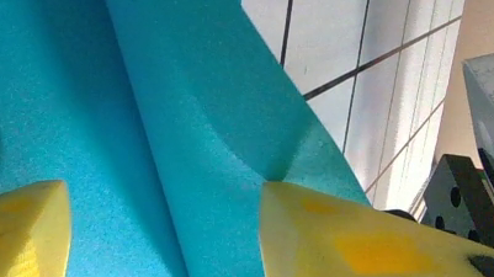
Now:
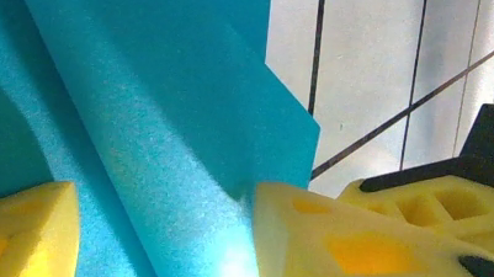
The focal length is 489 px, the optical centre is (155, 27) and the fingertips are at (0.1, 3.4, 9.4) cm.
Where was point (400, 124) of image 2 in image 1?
[349, 84]
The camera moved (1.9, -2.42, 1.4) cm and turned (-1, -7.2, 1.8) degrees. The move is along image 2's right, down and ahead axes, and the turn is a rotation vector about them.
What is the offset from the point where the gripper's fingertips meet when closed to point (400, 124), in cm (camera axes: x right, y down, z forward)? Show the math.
In image 1: (349, 84)
Lens distortion: small
Without the rotation = (349, 84) rotated by (1, 7.2, -1.8) degrees = (426, 71)
Parallax in y = 71 − 124 = -53 px
Pixels from centre = 71 − 27 = 44 px
Depth = (focal length × move down − pixels from centre × move ahead) ÷ parallax = (489 × (-2.42) − 44 × 1.4) ÷ (-53) = (-1183.38 − 61.6) ÷ (-53) = -1244.98 ÷ (-53) = 23.5 cm
Right of the camera ≈ 12.0 cm
Down from the camera ≈ 4.7 cm
From the fingertips = (right, down, depth) − fingertips = (12.0, 4.7, 23.5) − (0.1, 3.4, 9.4) = (11.9, 1.3, 14.1) cm
Would closing now pinch that exact spot? no
